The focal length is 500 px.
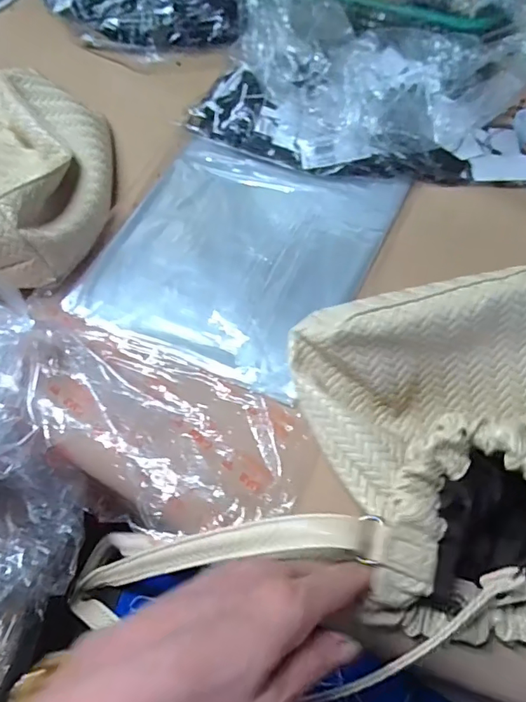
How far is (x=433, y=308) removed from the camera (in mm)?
300

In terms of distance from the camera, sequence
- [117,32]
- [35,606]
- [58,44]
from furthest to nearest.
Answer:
[58,44]
[117,32]
[35,606]

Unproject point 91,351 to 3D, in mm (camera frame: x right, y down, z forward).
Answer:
(-143, 1, 413)

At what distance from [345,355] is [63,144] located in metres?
0.366

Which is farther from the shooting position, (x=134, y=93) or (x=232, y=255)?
(x=134, y=93)

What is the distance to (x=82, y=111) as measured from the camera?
20.99 inches

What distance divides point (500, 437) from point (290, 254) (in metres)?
0.261

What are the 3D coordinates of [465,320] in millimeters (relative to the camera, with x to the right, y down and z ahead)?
(125, -19, 305)

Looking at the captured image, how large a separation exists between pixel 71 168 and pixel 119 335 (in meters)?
0.192

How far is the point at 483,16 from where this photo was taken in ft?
1.689

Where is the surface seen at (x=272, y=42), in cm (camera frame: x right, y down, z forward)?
(0.9, -28.9, 46.5)

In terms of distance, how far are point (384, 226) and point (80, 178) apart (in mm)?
303

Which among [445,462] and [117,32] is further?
[117,32]

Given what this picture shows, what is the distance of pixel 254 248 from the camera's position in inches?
18.45

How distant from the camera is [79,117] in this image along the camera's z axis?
52.6 cm

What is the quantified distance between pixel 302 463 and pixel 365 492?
0.072 m

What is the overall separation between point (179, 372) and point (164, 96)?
604 millimetres

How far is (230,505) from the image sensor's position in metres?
0.346

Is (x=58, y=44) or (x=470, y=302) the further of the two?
(x=58, y=44)

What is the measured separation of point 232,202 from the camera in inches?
19.46

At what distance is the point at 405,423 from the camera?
0.344 metres

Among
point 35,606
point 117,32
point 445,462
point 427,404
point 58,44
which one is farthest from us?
point 58,44

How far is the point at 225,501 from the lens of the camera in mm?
348
